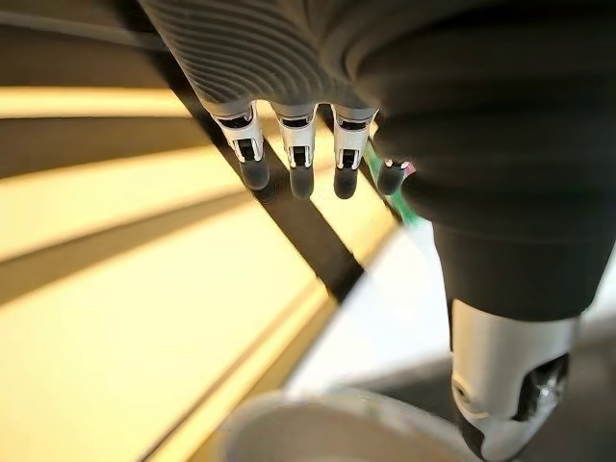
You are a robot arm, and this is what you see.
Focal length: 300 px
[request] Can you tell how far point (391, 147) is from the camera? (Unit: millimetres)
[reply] 65 millimetres
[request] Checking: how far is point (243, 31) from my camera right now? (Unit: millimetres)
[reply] 66 millimetres
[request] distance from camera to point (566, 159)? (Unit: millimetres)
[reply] 48 millimetres
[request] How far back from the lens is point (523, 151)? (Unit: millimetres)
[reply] 50 millimetres
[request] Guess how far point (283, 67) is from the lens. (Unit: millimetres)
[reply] 75 millimetres
